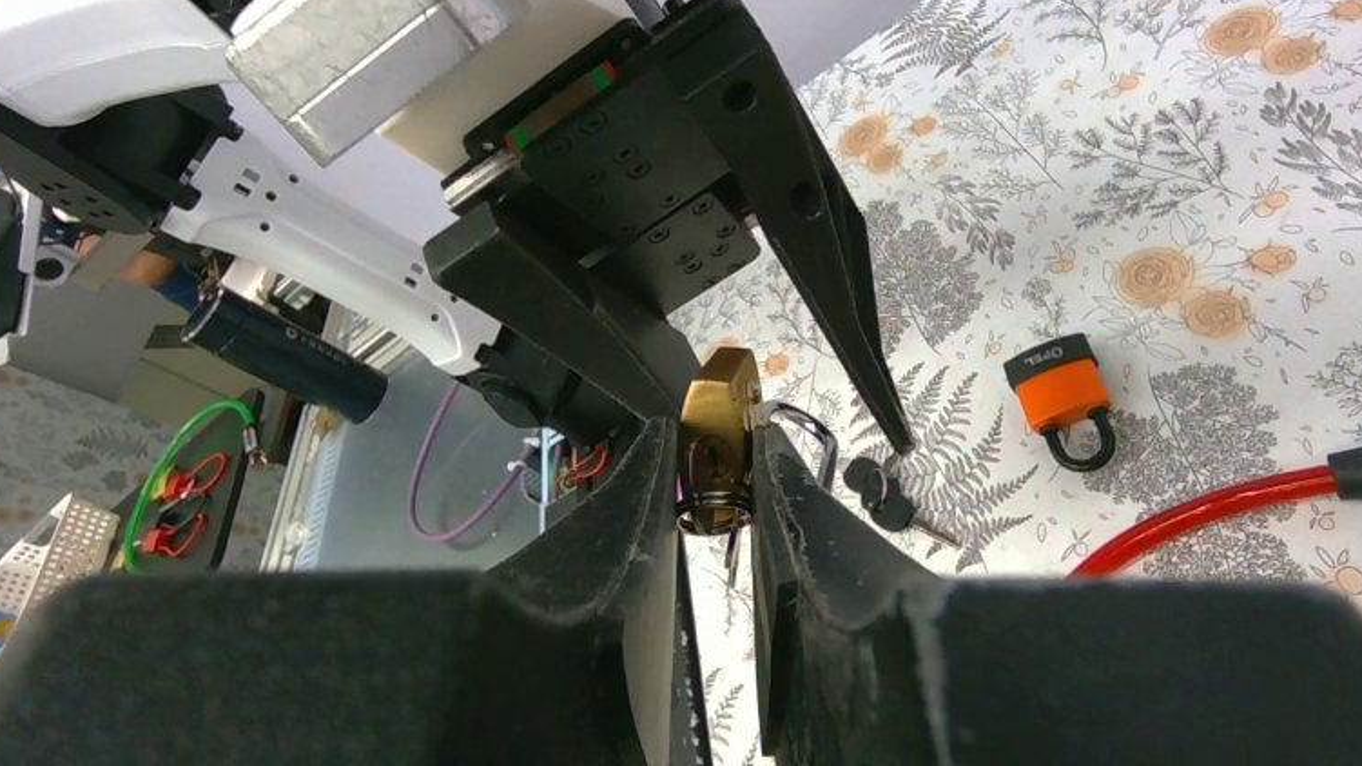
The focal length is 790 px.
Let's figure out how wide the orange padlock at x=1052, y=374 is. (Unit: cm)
That'd be about 4.2 centimetres.

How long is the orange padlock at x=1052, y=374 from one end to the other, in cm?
I make the orange padlock at x=1052, y=374 about 7.0 centimetres.

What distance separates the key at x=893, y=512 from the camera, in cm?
Its depth is about 44.7 centimetres.

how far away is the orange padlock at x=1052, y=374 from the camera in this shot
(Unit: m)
Estimated at 0.417 metres.

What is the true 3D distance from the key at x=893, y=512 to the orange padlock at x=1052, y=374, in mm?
Somewhere around 116 millimetres.

